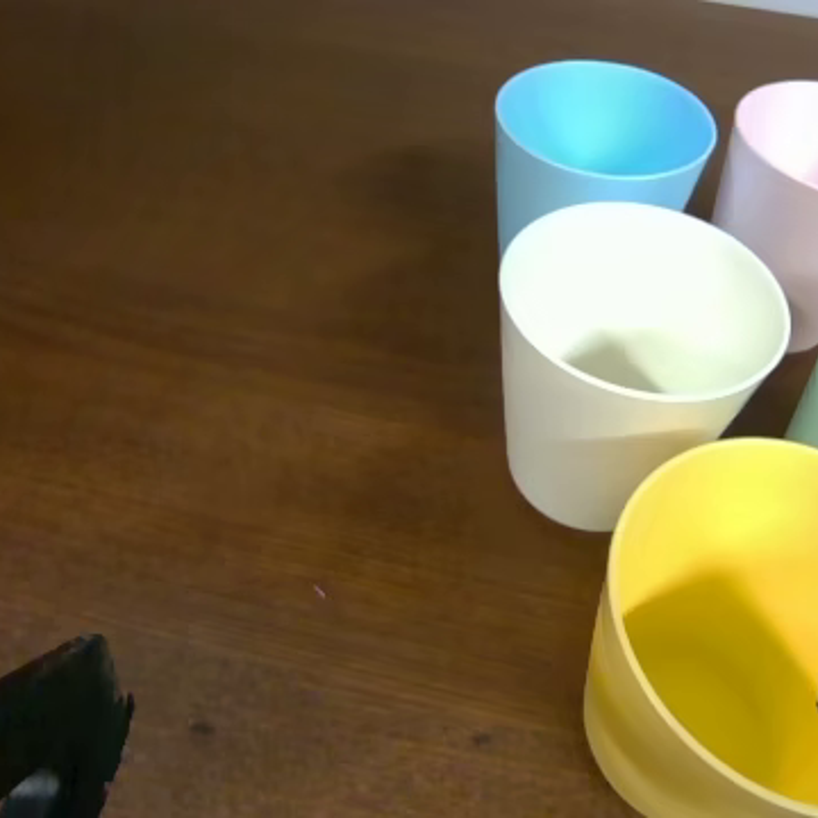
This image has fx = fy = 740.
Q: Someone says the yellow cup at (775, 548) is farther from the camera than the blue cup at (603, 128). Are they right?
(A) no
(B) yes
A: A
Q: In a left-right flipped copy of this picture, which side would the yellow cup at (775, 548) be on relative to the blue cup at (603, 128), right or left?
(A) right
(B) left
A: B
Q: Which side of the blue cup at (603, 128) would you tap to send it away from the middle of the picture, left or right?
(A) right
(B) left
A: B
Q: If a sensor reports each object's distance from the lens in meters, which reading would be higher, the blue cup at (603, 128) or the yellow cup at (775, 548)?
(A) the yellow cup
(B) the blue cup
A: B
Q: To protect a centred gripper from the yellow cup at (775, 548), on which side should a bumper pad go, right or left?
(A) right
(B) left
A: A
